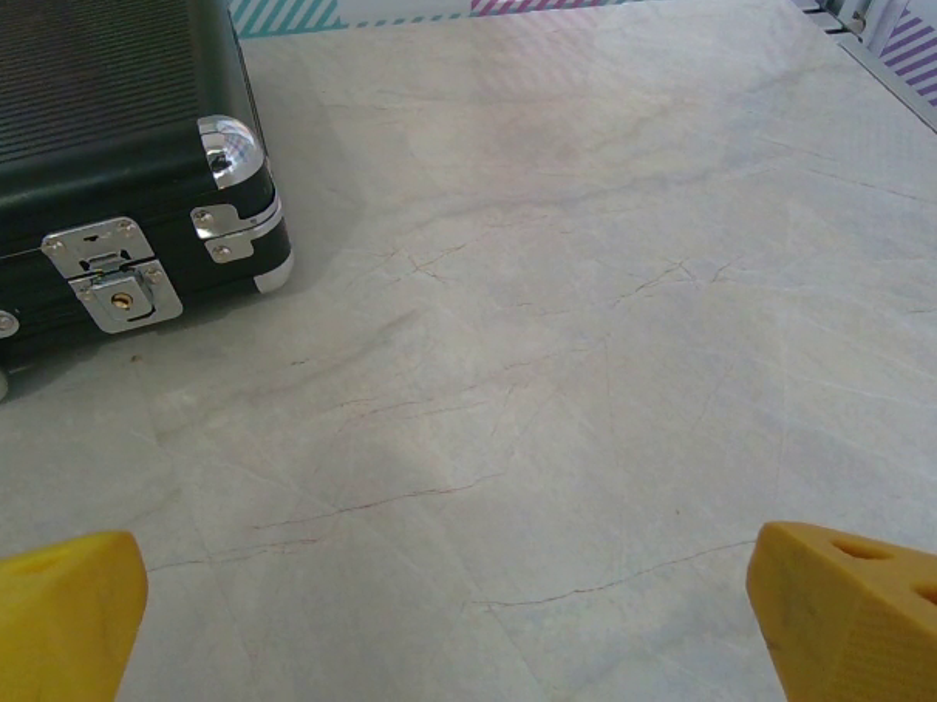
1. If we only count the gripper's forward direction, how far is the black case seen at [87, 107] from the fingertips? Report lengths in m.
0.133 meters.
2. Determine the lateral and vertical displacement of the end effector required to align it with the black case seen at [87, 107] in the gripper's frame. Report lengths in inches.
Left 4.4 inches / up 2.1 inches.
